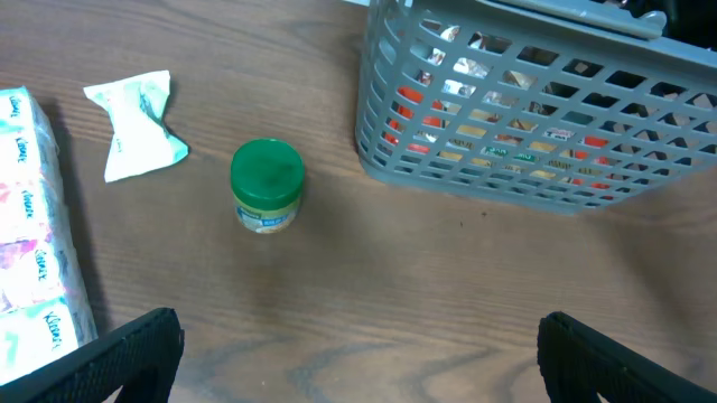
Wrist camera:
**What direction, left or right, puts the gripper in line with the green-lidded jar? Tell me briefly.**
The green-lidded jar? left.

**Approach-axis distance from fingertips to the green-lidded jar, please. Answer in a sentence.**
I'd say 242 mm.

